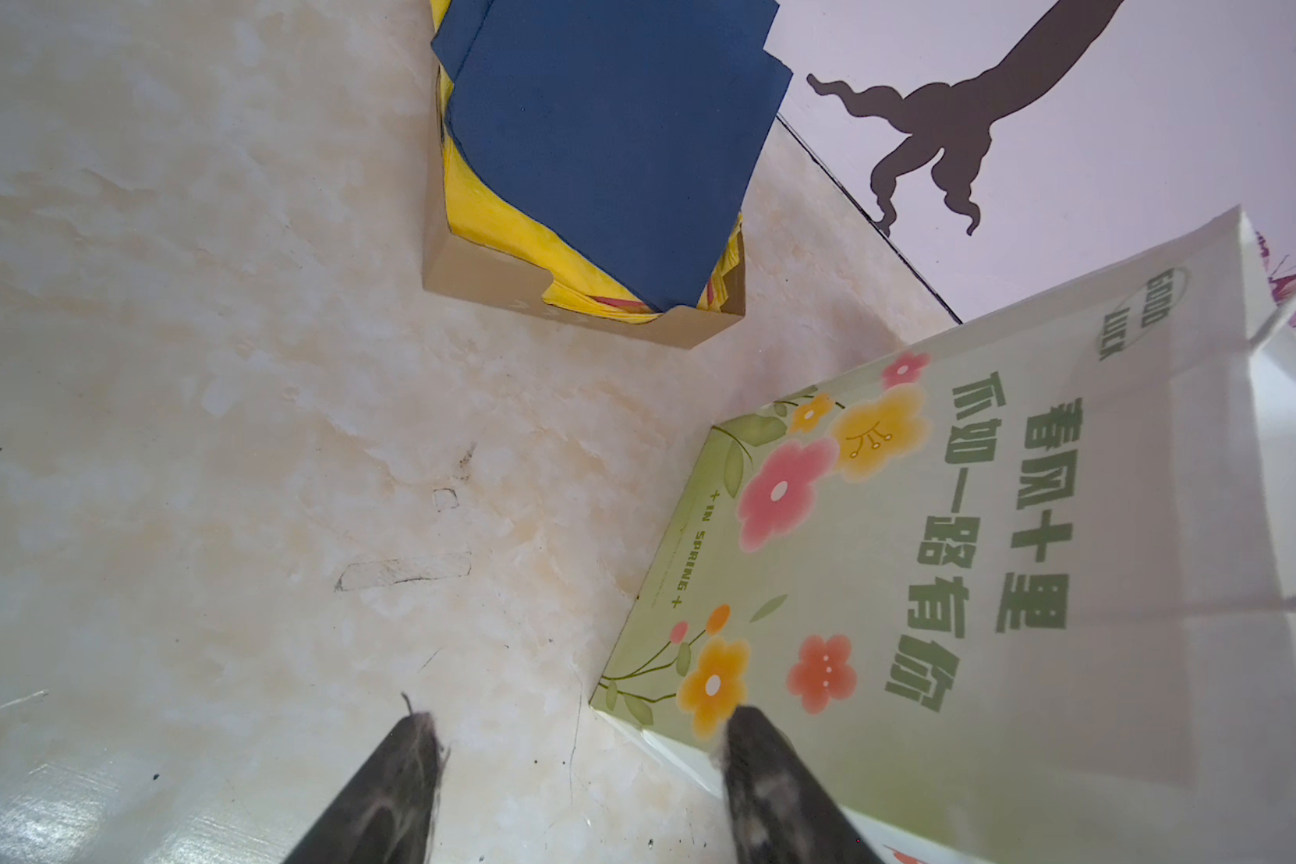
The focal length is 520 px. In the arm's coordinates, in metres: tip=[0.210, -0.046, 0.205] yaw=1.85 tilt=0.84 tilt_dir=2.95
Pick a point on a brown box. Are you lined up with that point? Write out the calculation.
Brown box: pixel (467, 270)
Going straight down, the gripper lands at: (393, 651)
Gap right in the picture ≈ 0.019 m
Gap up in the picture ≈ 0.189 m
Picture right, in the arm's axes = (cos(yaw), sin(yaw)) = (cos(1.85), sin(1.85)) = (-0.276, 0.961)
Picture up, in the arm's axes = (-sin(yaw), cos(yaw)) = (-0.961, -0.276)
Move = gap right × picture right + gap up × picture up = 0.019 × (-0.276, 0.961) + 0.189 × (-0.961, -0.276) = (-0.187, -0.034) m
New position = tip + move = (0.210, -0.046) + (-0.187, -0.034) = (0.023, -0.080) m
Length of the move = √((-0.187)² + (-0.034)²) = 0.190 m
Lined up (within 0.02 m)? 0.190 ≥ 0.02, so no
